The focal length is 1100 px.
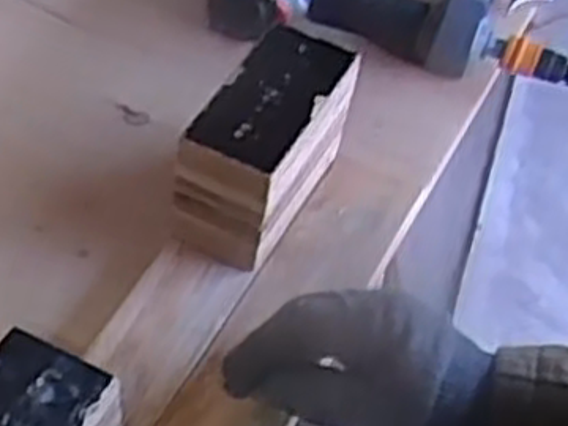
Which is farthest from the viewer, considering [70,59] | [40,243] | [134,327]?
[70,59]

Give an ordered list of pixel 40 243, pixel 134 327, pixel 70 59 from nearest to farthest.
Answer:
pixel 134 327
pixel 40 243
pixel 70 59

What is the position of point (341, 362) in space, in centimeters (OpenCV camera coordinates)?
(2.7, 7.2, 53.2)

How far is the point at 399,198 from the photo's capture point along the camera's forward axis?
0.72 meters

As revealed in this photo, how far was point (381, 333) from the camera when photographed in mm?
523

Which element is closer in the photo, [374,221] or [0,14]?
[374,221]

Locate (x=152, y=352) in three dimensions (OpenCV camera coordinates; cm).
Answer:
(-7.5, 7.9, 62.2)

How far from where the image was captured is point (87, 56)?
0.80m

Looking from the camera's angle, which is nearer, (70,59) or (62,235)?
(62,235)

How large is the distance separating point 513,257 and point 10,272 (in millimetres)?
889

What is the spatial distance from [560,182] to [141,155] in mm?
884

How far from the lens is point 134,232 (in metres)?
0.70

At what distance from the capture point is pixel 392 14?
805 millimetres

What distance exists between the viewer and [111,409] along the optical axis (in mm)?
513

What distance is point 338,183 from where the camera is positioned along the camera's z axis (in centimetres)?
71.3

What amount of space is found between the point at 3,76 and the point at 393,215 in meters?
0.29

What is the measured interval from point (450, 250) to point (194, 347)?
0.90 meters

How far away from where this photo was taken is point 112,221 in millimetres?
711

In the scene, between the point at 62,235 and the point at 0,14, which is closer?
the point at 62,235

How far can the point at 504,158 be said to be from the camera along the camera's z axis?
1.52 metres

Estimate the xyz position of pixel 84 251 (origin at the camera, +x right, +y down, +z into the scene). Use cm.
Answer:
(-12.7, 2.4, 69.5)

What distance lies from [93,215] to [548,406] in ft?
1.08

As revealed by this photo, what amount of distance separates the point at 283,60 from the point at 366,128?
0.389ft
